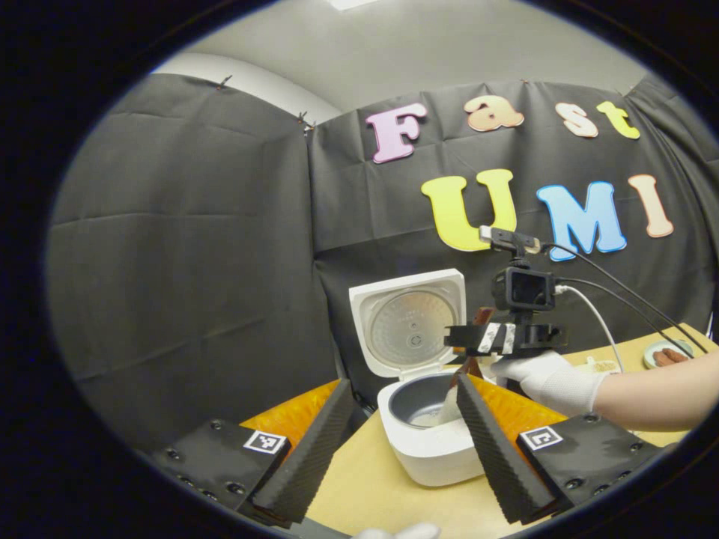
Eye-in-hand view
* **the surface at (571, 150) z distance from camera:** 0.572 metres
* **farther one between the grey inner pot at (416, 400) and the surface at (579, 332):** the surface at (579, 332)
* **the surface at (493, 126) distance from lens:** 0.730 metres
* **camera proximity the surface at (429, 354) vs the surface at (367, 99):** the surface at (429, 354)
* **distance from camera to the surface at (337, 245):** 1.051 metres
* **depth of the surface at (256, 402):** 0.675 metres
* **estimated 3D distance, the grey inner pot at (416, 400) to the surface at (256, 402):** 0.563 metres
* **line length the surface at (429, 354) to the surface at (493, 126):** 1.043 metres
